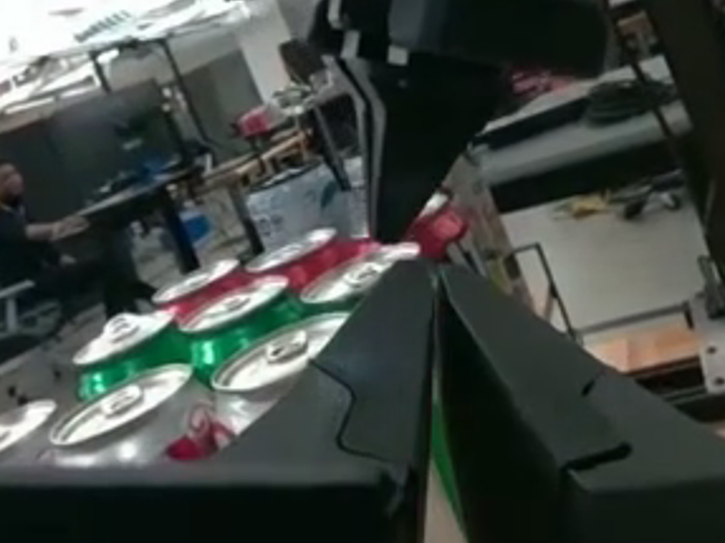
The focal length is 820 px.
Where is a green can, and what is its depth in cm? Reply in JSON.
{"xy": [140, 344], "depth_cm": 37.9}
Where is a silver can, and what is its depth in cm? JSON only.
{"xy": [145, 425], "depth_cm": 27.3}
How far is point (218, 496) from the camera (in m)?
0.034
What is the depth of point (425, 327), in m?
0.084
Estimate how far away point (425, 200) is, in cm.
32.2
